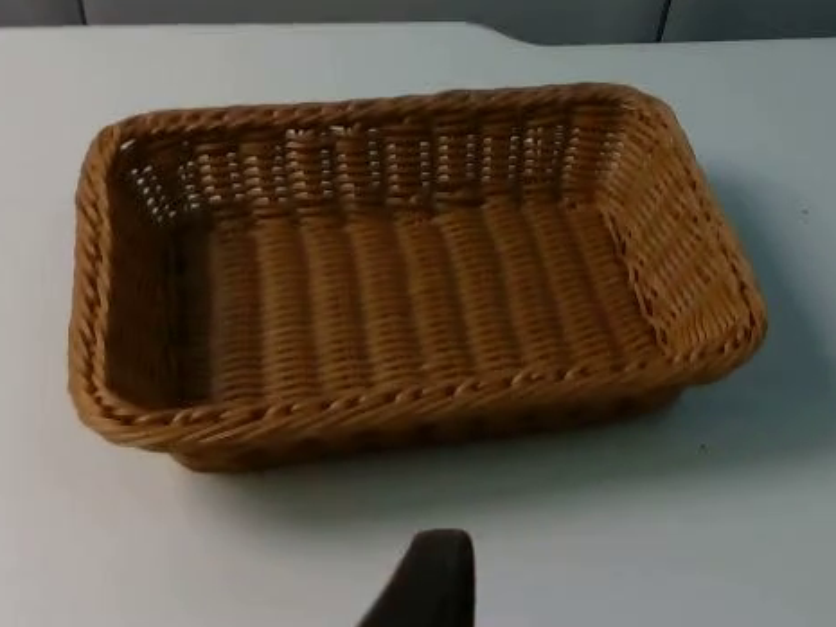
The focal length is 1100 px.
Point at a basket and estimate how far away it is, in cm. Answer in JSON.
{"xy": [407, 297], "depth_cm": 56.0}
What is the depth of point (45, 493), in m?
0.47
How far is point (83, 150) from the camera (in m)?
0.62
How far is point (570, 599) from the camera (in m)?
0.47
